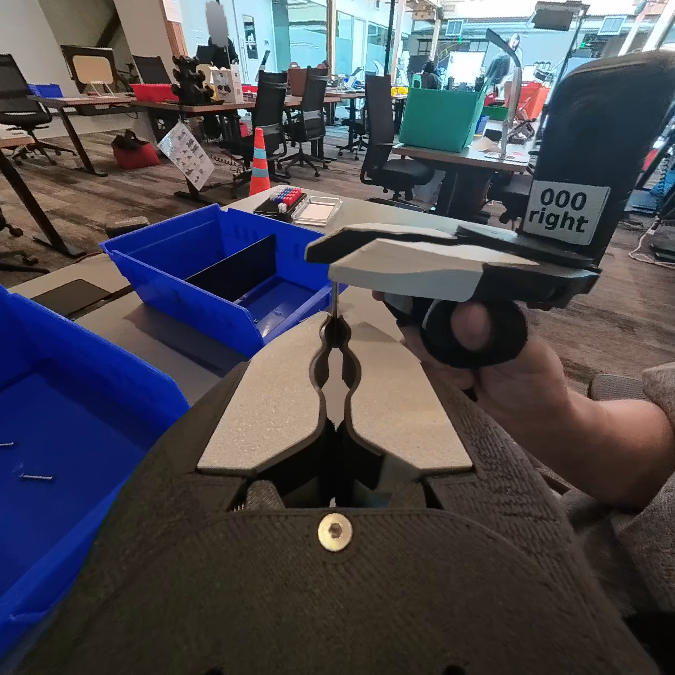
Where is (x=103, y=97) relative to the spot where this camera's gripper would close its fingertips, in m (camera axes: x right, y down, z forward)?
(-2.547, -2.599, 2.936)

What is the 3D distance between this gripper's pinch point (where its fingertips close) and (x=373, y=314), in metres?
0.331

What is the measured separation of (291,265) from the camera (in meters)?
0.507

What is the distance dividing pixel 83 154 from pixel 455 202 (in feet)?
13.873

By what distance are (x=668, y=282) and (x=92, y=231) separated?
4.345 meters

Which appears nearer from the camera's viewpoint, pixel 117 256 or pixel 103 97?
pixel 117 256

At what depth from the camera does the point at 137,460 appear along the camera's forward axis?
0.278 metres

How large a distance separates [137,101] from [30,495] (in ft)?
11.087

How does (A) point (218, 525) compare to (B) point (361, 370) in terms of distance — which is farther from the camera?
(B) point (361, 370)

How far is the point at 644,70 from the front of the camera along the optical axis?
0.116 meters

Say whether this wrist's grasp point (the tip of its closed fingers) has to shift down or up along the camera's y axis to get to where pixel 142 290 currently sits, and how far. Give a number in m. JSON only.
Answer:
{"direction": "up", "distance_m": 0.062}

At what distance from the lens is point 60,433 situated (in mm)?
296

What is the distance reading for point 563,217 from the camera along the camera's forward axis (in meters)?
0.160

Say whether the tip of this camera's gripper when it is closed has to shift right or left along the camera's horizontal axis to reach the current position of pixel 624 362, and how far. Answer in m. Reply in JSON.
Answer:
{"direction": "right", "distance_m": 1.423}

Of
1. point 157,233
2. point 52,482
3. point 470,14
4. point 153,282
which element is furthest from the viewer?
point 470,14

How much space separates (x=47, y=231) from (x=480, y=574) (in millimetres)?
2877

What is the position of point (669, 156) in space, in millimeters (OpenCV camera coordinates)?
(4059, -2209, 3466)

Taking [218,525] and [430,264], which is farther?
[430,264]

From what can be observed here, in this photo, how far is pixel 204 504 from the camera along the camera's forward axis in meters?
0.057

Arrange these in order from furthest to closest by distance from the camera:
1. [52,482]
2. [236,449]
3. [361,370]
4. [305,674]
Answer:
[52,482]
[361,370]
[236,449]
[305,674]

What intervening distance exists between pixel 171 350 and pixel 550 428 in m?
0.428

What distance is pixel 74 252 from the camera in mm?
1970

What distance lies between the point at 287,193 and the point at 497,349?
812 millimetres

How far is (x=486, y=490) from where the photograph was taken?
0.059 meters

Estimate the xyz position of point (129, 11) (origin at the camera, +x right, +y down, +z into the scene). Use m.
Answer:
(-3.479, -5.461, 4.738)

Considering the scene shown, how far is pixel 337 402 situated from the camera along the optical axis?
1.110ft

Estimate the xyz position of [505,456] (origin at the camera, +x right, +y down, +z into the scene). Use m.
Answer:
(0.039, 0.028, 0.066)
